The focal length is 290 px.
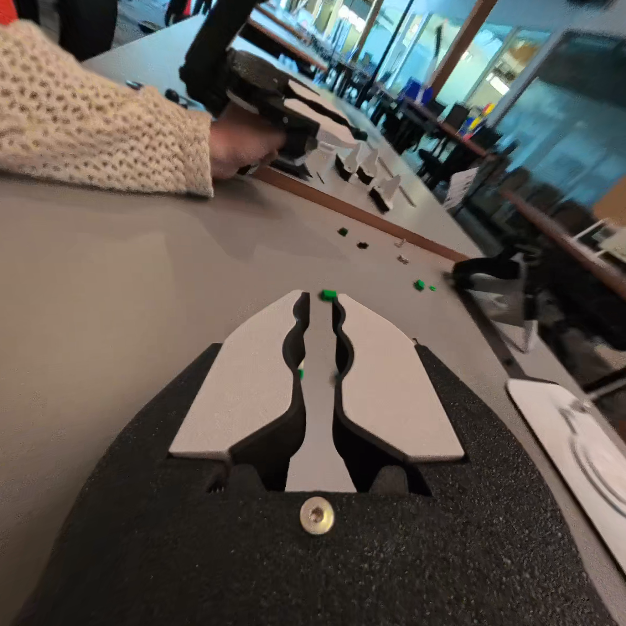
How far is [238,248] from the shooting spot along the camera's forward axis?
294mm

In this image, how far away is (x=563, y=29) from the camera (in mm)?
3983

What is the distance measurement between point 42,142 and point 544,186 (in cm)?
535.4

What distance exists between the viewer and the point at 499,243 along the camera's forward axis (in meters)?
4.36

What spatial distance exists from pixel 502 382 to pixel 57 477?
0.41m

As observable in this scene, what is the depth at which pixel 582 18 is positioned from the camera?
379.6 cm

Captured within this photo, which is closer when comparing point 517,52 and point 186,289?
point 186,289

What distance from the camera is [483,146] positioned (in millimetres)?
3147

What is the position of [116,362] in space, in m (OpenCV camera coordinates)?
(-0.115, 0.029, 0.171)

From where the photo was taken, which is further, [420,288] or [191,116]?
[420,288]

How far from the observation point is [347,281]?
0.35 metres

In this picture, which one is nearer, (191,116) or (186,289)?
(186,289)

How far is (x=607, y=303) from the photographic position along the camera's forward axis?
1287 mm

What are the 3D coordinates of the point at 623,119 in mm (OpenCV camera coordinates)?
(3645, -2271, 3320)

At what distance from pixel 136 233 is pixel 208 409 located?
0.23 m

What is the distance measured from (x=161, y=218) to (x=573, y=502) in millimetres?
473

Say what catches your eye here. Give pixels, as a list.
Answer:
- green brick (328,295)

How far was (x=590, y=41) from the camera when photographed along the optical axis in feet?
12.31
